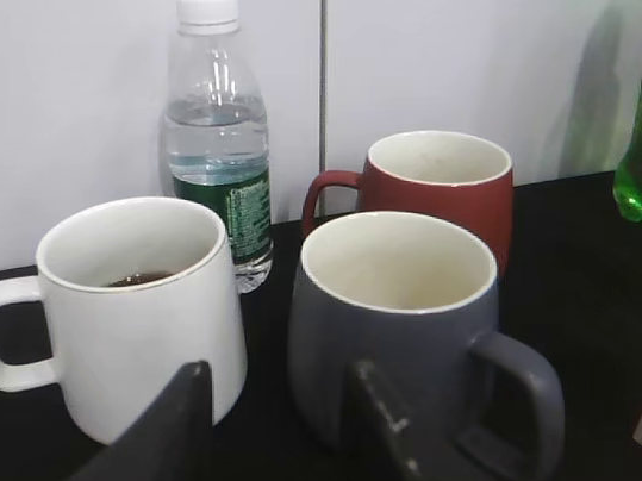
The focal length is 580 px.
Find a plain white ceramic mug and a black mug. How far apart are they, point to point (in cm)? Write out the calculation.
Plain white ceramic mug: pixel (122, 338), depth ≈ 22.4 cm
Black mug: pixel (397, 287), depth ≈ 27.1 cm
Offset in the image plane ≈ 11.7 cm
Depth offset = 27.1 − 22.4 = 4.7 cm
Distance = √(offset in the image plane² + depth offset²) = √(11.7² + 4.7²) = 12.6 cm
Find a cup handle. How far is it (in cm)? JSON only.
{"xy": [5, 376], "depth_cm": 26.1}
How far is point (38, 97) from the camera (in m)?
0.346
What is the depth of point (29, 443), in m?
0.263
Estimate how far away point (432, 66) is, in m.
0.403
